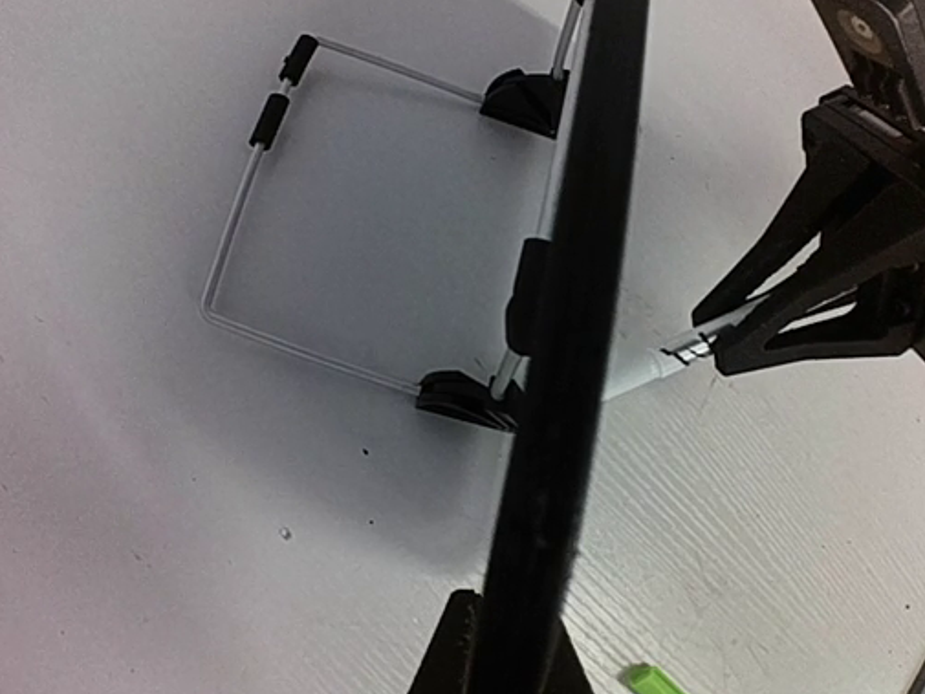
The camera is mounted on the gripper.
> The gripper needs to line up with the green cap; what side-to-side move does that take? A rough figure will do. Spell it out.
right sixty-one millimetres
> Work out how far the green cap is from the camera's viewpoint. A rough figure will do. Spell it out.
two hundred thirty-seven millimetres
